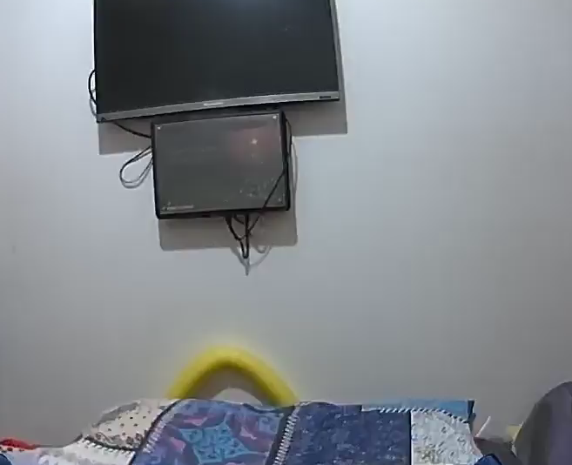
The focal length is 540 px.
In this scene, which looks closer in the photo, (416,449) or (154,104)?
(416,449)

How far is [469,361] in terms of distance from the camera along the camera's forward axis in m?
1.589

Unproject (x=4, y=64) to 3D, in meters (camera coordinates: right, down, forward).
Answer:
(-0.941, -0.607, 1.610)

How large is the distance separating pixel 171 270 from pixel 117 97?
555mm

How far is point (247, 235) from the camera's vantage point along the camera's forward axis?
1.601 meters

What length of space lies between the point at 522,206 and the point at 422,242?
0.349m

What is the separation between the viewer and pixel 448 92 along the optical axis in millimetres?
1565

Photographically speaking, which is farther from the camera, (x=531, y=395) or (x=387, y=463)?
(x=531, y=395)

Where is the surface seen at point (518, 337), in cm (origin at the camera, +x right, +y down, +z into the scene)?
(74.5, 31.2, 158.1)

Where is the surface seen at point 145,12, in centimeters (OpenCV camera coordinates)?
(-41.1, -68.5, 152.0)

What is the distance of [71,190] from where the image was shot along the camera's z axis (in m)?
1.615

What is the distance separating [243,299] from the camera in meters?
1.609

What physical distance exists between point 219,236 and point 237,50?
55.9cm

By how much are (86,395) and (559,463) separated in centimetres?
151.1

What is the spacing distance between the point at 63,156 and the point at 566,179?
160.0cm

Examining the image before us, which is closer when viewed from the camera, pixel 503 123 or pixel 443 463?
pixel 443 463

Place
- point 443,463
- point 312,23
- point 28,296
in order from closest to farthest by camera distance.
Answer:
point 443,463 → point 312,23 → point 28,296

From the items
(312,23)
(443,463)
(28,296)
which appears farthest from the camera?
(28,296)

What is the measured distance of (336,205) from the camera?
1.588m

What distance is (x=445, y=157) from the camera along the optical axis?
61.90 inches

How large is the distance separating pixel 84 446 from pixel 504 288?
1.309m

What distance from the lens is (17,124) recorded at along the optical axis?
1614 mm

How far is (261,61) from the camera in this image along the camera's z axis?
1514mm
